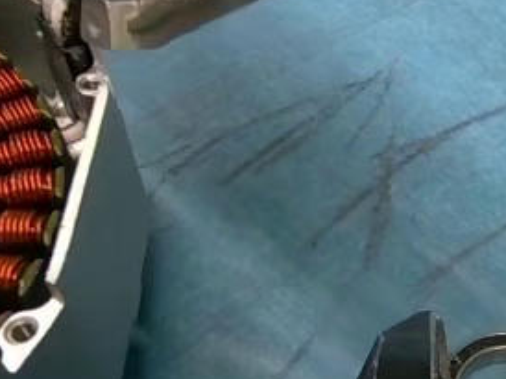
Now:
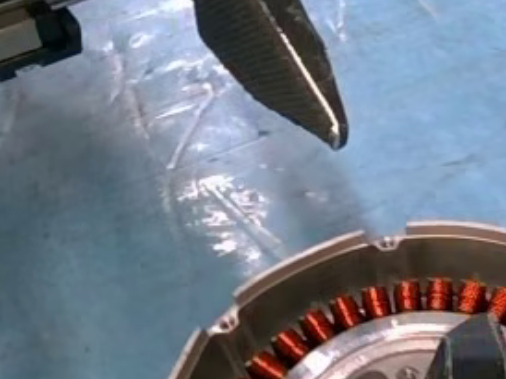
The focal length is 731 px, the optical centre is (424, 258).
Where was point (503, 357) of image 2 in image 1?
on the gripper
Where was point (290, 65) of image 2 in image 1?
out of view
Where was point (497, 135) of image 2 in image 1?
out of view
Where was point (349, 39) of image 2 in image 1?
out of view
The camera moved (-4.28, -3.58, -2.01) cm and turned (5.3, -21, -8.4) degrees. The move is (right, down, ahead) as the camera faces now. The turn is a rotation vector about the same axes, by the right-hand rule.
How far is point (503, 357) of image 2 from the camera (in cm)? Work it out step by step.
Match in image 1: it moves with the camera, so can't triangulate
Estimated depth: about 8.2 cm
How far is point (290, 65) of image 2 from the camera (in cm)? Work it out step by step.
Match in image 1: out of view, so can't triangulate
Estimated depth: about 13.3 cm
